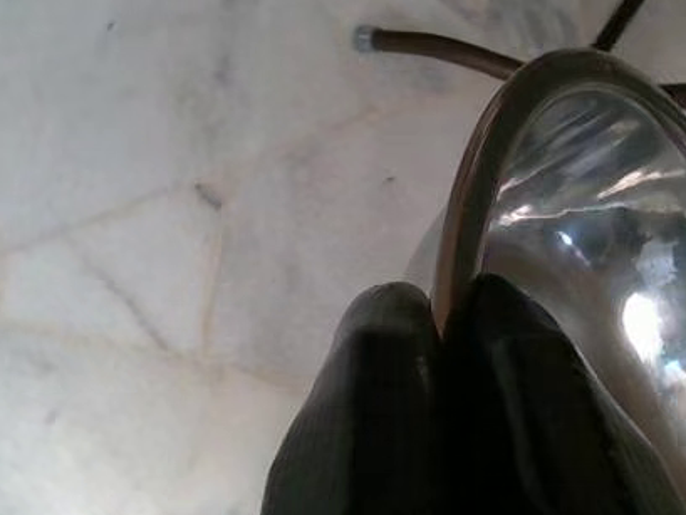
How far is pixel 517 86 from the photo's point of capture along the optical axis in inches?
4.69

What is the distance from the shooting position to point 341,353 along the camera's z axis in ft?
0.25

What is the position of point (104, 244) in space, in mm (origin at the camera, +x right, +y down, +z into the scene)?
(-226, -12, 663)

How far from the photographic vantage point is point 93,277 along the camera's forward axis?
0.66 m

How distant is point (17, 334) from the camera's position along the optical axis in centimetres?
64.9

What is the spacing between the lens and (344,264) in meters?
0.68

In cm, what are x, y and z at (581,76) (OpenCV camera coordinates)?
(4.9, -3.7, 13.6)

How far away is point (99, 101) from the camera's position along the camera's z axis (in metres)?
0.68

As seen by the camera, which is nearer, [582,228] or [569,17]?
[582,228]

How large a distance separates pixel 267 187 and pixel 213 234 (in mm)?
70

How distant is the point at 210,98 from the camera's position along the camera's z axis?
2.250ft

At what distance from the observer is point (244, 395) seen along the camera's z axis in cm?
66.1

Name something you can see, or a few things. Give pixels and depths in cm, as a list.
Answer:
- held bowl (668,359): 19.8 cm

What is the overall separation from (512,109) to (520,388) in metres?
0.06

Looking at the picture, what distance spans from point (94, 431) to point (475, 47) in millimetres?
500

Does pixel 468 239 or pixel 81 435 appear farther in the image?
pixel 81 435

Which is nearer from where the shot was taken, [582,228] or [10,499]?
[582,228]

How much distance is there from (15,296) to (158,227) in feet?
0.47
